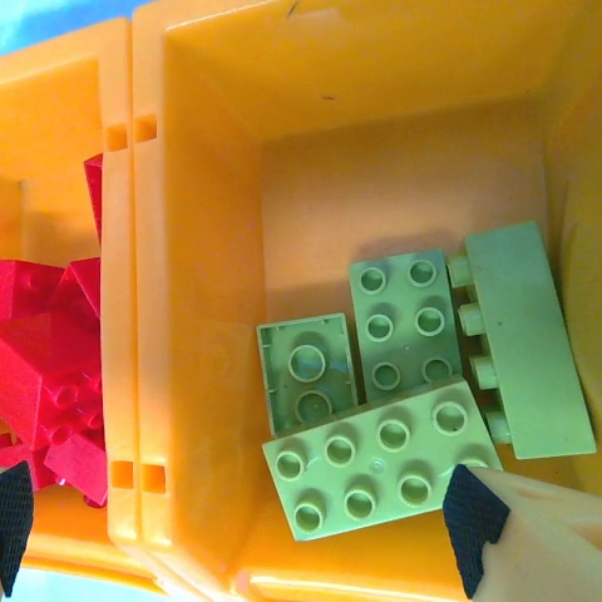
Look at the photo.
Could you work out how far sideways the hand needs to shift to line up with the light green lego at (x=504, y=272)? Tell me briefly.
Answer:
Best guess: 3 inches right.
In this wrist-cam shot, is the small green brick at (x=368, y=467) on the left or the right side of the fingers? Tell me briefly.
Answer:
I'm going with right.
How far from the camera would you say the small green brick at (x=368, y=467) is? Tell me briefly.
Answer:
It's 6 inches away.
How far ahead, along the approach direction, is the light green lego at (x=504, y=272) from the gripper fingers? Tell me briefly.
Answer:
Still 2 inches.
